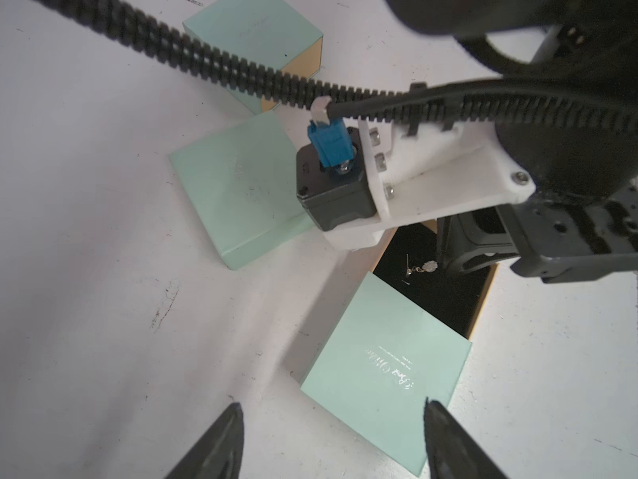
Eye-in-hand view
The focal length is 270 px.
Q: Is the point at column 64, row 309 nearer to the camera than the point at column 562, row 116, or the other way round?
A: Going with the point at column 562, row 116.
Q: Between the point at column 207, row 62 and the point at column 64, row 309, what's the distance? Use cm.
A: roughly 21.4cm
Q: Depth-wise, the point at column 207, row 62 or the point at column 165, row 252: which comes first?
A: the point at column 207, row 62
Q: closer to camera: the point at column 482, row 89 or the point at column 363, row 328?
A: Should be the point at column 482, row 89.
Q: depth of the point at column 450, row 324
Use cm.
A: Close to 21.5cm.
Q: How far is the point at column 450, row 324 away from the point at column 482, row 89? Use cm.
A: About 17.6cm apart.
